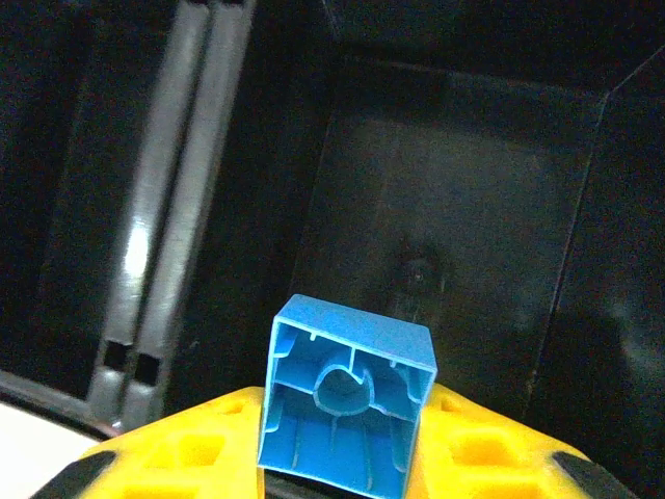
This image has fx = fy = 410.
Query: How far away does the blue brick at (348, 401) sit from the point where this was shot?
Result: The depth is 0.09 meters.
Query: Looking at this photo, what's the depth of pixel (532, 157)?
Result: Its depth is about 0.15 meters.
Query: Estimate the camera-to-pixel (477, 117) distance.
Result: Roughly 0.15 meters from the viewpoint.
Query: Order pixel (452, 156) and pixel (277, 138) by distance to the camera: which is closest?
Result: pixel (277, 138)
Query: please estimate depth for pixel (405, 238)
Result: Maybe 0.16 meters.
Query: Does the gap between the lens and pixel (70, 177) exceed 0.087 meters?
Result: yes
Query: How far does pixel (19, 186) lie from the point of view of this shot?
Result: 0.17 meters or so.
